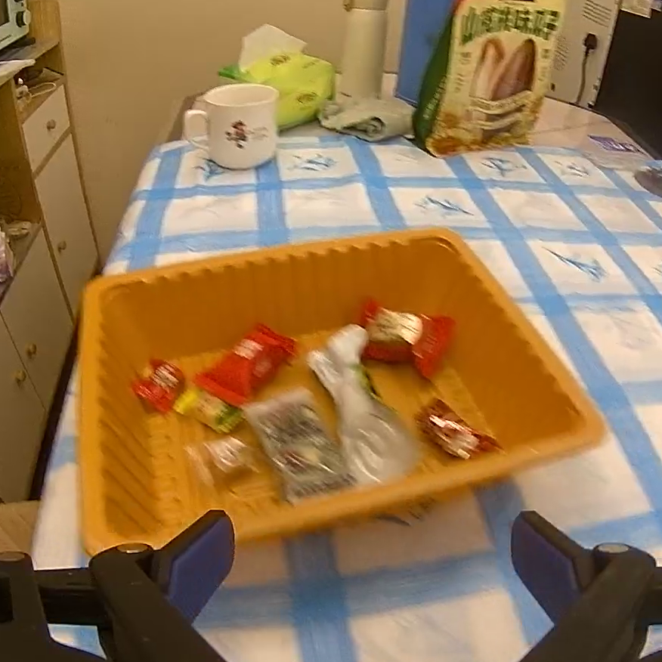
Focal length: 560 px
Give me the width of the red snack packet at (264, 350), please. Answer in a sentence.
Answer: My estimate is 3.1 cm.
How far does the camera sit from the orange tray? Answer in a sentence.
Answer: I'd say 36.3 cm.
Work out how long the red snack packet at (264, 350) is. Tell me briefly.
Answer: Somewhere around 6.3 cm.
what's the real distance the red snack packet at (264, 350) to the orange tray at (502, 380)
Tell me briefly.
Answer: Close to 15.8 cm.
Where along the depth axis is the mug, counting from the camera? Answer in a sentence.
Answer: That's 55.2 cm.
